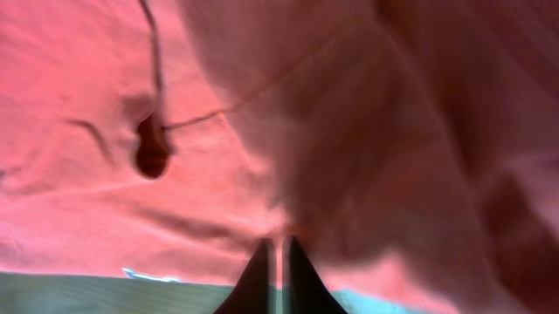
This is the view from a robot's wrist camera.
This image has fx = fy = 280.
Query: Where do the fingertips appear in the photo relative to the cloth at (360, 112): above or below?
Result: Below.
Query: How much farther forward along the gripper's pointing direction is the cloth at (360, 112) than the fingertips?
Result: 12 mm.
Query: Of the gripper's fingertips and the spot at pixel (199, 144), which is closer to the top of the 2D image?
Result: The spot at pixel (199, 144).
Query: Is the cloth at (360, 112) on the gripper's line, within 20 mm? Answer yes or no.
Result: No.
